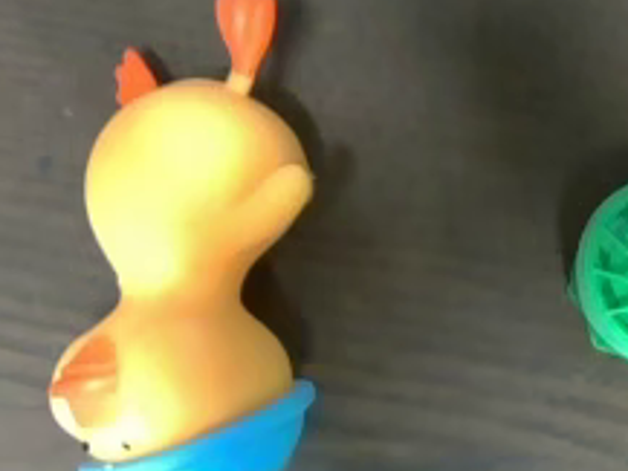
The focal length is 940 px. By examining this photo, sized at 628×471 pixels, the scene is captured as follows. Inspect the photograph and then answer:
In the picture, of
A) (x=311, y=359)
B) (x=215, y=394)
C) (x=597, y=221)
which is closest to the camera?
(x=215, y=394)

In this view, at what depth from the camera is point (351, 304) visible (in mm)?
264

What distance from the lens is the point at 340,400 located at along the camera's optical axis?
258 mm

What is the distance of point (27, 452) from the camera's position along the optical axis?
10.34 inches

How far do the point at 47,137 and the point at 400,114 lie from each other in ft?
0.32

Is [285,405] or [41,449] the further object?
[41,449]

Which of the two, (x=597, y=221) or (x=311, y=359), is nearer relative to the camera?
(x=597, y=221)

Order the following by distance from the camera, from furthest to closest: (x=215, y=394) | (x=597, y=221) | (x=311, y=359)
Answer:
(x=311, y=359) > (x=597, y=221) > (x=215, y=394)

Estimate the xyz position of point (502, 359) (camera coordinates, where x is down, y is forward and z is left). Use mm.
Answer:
(34, 257, -52)

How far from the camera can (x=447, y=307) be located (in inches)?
10.29

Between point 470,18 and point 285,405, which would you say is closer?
point 285,405

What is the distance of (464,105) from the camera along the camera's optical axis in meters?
0.27

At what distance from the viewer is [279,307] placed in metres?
0.27

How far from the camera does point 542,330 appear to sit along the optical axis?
0.26m

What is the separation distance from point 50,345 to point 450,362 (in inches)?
4.12

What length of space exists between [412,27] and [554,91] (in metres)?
0.05

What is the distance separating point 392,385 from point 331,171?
0.06m

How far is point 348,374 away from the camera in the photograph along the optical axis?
0.852 ft

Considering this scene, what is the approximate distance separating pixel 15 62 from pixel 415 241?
4.79 inches

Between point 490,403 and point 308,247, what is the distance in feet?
0.22

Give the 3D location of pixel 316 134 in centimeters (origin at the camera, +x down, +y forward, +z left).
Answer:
(-2.9, 27.6, -0.2)

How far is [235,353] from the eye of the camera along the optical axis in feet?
0.74

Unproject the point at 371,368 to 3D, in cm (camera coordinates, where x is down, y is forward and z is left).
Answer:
(3.6, 26.0, -1.7)
